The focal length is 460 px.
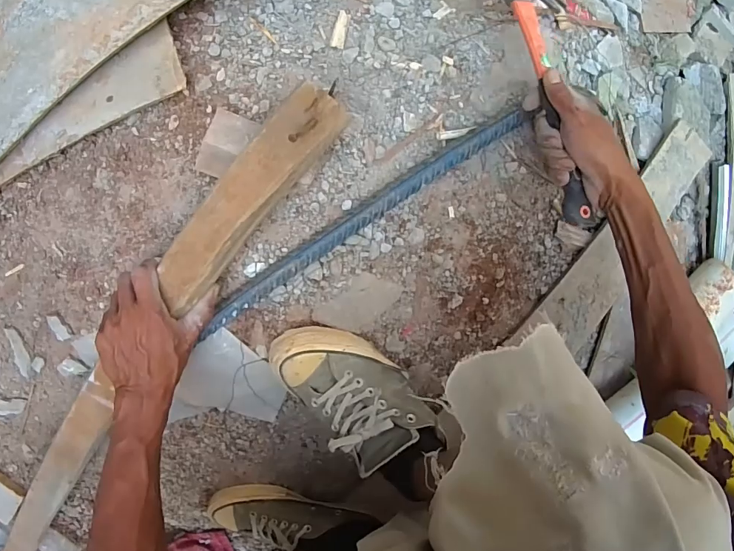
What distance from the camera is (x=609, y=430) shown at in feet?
0.502

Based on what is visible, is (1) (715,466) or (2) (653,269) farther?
(2) (653,269)

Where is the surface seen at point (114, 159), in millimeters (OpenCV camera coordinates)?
(-246, -121, 393)

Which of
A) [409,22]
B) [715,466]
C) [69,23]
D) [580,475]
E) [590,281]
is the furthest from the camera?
[590,281]

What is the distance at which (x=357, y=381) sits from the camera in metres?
0.491

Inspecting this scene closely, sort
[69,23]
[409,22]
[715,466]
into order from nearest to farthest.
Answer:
1. [715,466]
2. [69,23]
3. [409,22]

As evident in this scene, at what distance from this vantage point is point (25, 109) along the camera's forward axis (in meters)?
0.314

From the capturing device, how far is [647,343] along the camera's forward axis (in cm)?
34.0

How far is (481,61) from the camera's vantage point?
458 millimetres

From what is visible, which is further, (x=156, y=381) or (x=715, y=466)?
(x=156, y=381)

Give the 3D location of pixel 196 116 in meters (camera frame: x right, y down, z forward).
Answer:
(-0.162, -0.159, 0.404)

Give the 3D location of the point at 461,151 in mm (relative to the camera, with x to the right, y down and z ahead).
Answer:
(96, -126, 445)

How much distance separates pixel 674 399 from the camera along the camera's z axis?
0.308 meters

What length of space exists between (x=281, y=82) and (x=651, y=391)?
45.0 cm

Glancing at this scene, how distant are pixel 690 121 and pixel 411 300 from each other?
18.58 inches

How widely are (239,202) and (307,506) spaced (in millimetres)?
409

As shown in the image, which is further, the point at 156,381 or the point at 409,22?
the point at 409,22

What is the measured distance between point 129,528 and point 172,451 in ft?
0.821

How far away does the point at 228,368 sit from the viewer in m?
0.499

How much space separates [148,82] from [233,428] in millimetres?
418

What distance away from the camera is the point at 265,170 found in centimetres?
36.1

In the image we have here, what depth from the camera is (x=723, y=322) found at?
1.629 ft

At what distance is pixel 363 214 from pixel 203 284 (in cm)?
16.9
